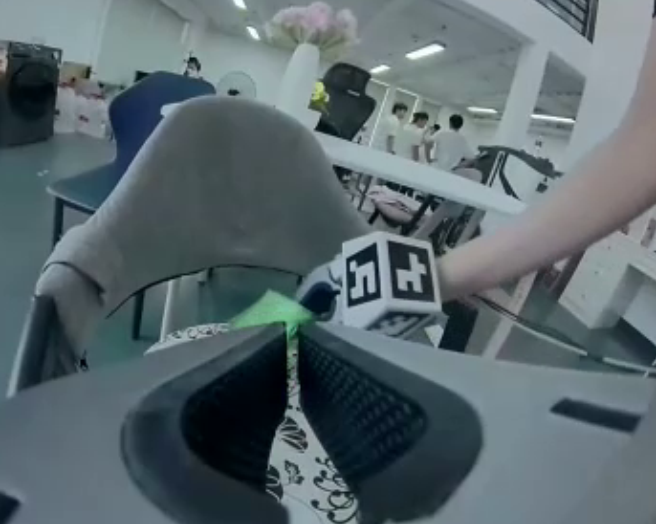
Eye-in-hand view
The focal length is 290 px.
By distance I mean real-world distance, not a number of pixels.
The Euclidean distance from pixel <471, 37> to pixel <519, 23> measures 1.14 m.
When pixel <25, 245> and pixel <87, 0> are compared by camera distance, the farther is pixel <87, 0>.
The z-distance from the camera to pixel <519, 23> is 2.08 m.
The photo places pixel <471, 37> at a depth of 3.02 m.
The depth of pixel <347, 0> is 2.89 m.
Of pixel <92, 35> and pixel <270, 188>, the one in front from the camera's view is pixel <270, 188>.
The real-world distance between pixel <25, 245> and pixel <92, 35> is approximately 3.51 m.
